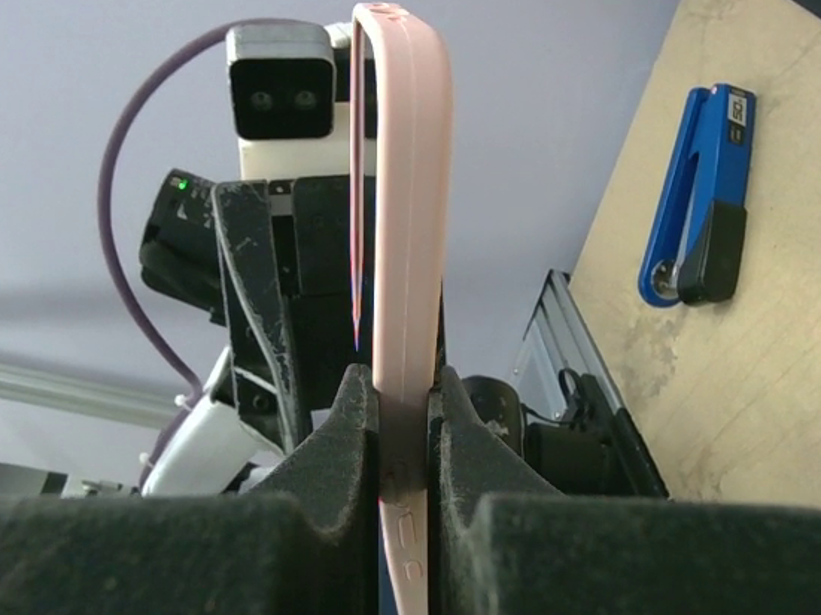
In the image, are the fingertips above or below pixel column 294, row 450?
above

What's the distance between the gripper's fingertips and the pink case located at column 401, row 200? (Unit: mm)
61

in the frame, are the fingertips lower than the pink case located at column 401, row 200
yes

